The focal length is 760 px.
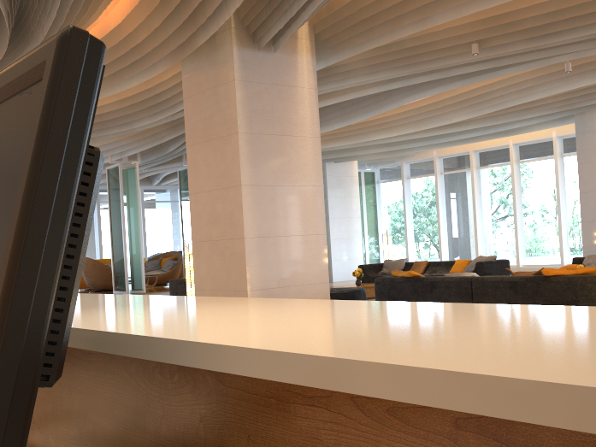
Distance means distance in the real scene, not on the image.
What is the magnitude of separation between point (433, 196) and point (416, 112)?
695cm

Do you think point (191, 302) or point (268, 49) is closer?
point (191, 302)

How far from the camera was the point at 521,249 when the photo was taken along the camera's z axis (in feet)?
65.1

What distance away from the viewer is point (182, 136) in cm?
1656

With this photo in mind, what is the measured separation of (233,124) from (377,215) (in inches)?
602

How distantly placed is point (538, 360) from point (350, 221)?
2239 cm

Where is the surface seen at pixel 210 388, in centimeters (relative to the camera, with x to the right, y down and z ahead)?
(-8, 14, 66)

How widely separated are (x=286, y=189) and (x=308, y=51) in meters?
1.83

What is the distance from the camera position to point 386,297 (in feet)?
35.6

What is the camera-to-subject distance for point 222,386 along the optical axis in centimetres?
65

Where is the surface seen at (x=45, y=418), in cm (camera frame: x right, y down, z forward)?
(-32, 25, 99)

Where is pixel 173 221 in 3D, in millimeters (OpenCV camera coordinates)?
(-4473, -56, 27815)

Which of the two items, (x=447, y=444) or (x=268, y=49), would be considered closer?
(x=447, y=444)

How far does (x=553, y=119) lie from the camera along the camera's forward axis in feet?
55.2

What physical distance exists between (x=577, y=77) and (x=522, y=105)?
3.08m

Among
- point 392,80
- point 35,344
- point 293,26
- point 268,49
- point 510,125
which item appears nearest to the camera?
point 35,344

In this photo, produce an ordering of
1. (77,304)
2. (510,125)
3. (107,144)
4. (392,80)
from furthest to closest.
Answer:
(107,144) → (510,125) → (392,80) → (77,304)

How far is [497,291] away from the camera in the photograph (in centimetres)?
925

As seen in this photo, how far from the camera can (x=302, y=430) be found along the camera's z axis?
0.56m

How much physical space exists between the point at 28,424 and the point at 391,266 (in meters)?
17.2

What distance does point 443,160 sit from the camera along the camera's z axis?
22136mm

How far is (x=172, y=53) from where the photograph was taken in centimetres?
981

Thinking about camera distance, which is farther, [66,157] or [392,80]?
[392,80]
